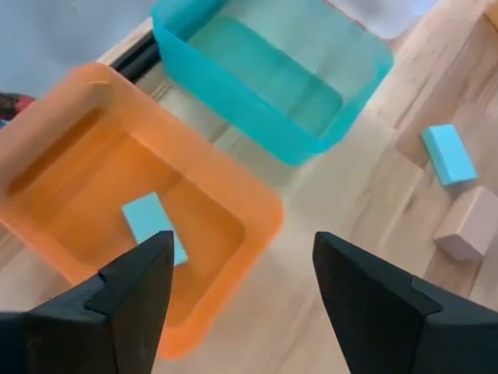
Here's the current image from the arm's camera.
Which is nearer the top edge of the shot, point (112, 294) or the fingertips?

the fingertips

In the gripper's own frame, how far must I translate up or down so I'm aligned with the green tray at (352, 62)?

6.1 centimeters up

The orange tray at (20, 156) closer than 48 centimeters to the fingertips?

yep

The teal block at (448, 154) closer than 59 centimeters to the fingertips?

yep

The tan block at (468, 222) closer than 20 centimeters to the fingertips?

nope

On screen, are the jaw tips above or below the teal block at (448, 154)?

below

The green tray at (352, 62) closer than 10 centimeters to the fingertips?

nope

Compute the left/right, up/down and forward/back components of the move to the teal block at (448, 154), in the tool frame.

21.6 centimeters right, 2.4 centimeters down, 22.6 centimeters forward

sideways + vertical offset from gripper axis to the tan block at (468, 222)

20.5 centimeters right, 7.0 centimeters down

